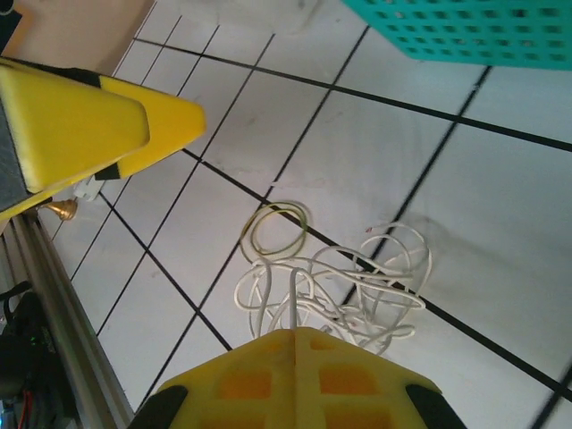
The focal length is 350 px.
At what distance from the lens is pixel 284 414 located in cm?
5.6

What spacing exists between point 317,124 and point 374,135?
0.048 meters

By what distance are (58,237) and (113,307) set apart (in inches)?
7.39

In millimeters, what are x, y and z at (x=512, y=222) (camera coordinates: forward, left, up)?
(171, -111, -2)

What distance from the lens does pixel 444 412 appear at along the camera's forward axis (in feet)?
0.181

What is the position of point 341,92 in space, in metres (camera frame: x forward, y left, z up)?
(0.259, -0.041, 0.092)

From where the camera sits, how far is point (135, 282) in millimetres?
333

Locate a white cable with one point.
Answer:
(357, 287)

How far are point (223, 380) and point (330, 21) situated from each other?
0.298m

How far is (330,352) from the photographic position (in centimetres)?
7.6

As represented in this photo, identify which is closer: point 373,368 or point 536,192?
point 373,368

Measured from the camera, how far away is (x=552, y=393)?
144 millimetres

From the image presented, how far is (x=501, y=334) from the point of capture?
0.160 m

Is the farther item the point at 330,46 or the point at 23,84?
the point at 330,46

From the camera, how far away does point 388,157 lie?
0.724 feet

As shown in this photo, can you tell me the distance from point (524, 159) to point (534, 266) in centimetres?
5.5

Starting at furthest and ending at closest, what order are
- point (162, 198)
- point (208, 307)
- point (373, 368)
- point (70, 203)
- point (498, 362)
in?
1. point (70, 203)
2. point (162, 198)
3. point (208, 307)
4. point (498, 362)
5. point (373, 368)

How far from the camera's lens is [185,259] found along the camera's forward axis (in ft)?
0.988
